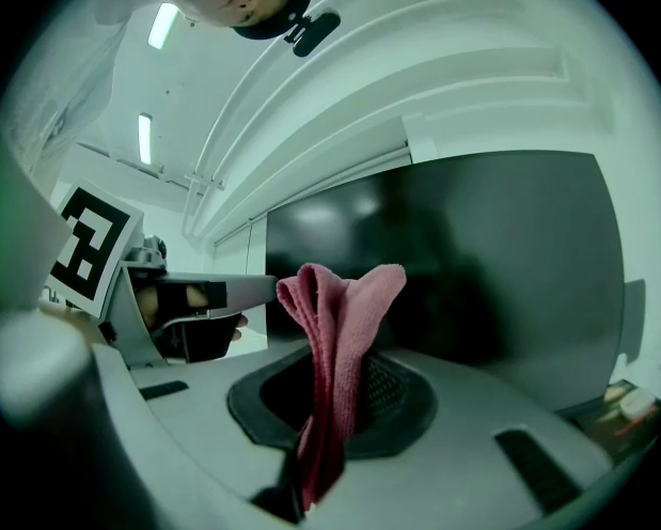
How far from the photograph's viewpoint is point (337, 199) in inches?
9.19

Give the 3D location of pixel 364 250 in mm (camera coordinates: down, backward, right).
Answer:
(-19, -204, 44)

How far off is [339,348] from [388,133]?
0.930 m

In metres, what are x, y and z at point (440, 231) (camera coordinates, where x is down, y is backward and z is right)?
(-0.037, -0.155, 0.121)

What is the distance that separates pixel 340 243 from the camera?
0.744ft

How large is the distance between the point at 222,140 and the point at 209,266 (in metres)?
3.092

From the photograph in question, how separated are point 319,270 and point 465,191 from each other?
185mm

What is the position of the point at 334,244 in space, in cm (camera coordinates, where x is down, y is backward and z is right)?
(-3.0, -23.1, 0.6)

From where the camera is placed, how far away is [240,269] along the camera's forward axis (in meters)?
1.924

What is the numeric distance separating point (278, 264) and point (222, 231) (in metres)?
2.752

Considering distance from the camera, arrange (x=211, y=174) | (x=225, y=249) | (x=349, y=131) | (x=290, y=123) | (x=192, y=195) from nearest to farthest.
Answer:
(x=349, y=131) < (x=290, y=123) < (x=211, y=174) < (x=192, y=195) < (x=225, y=249)

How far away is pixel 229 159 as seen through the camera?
3.624 ft

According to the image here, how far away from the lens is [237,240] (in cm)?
215.2

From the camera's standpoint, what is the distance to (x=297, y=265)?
0.272 meters

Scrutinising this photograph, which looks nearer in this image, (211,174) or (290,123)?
(290,123)

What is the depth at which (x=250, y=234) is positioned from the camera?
6.126 feet

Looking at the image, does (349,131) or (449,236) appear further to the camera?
(349,131)

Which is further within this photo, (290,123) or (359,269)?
(290,123)

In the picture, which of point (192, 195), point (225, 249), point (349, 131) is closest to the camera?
point (349, 131)

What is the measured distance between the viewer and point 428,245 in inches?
6.35

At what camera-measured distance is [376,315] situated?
8.4cm

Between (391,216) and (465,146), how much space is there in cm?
58.3

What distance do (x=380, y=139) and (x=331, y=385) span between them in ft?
3.166
